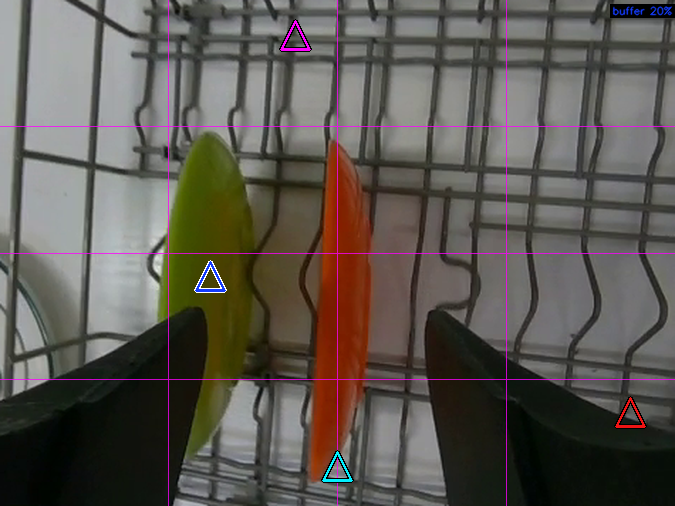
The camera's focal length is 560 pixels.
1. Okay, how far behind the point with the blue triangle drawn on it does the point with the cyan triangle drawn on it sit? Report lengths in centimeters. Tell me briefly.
11.4 centimetres more distance.
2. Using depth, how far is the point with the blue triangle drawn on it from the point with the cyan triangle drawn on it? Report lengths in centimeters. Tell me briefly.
17.0 centimetres or so.
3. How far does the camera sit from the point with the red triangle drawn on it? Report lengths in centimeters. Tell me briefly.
30.0 centimetres or so.
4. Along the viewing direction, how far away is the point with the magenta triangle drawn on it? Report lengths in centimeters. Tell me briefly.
That's 32.6 centimetres.
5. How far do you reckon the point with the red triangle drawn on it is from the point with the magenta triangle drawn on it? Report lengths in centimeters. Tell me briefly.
Best guess: 28.2 centimetres.
